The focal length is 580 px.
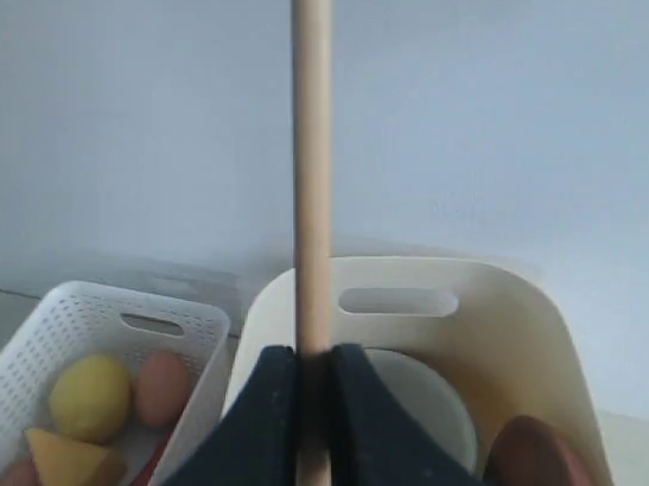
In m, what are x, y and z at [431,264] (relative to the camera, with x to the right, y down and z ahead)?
(0.065, 0.013, 0.359)

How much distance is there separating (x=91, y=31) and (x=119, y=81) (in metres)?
0.031

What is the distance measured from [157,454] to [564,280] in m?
0.291

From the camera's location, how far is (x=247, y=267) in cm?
43.5

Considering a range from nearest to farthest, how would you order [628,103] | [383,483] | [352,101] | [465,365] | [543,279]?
[383,483], [628,103], [352,101], [543,279], [465,365]

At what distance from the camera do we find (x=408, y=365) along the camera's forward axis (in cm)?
40.7

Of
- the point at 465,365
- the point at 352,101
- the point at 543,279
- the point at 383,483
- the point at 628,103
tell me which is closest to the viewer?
the point at 383,483

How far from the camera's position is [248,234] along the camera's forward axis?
1.339ft

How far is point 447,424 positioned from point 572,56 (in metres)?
0.238

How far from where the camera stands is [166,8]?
305 millimetres

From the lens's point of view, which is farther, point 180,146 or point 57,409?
point 57,409

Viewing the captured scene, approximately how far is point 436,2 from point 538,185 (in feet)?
0.374

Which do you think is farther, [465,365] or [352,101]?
[465,365]

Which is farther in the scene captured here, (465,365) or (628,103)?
(465,365)

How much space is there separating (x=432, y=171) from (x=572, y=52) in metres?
0.094

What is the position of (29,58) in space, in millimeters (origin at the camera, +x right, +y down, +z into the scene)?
(-181, -113, 353)

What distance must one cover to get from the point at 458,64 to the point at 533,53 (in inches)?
1.32

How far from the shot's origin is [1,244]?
509 millimetres

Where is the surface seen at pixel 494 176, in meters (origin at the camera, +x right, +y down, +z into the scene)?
(0.093, -0.037, 0.323)

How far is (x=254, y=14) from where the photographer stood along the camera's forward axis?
29.5cm

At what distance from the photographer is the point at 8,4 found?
32.9 centimetres

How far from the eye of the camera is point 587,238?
335 mm

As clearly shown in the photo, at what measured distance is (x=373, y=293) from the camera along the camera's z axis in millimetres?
396
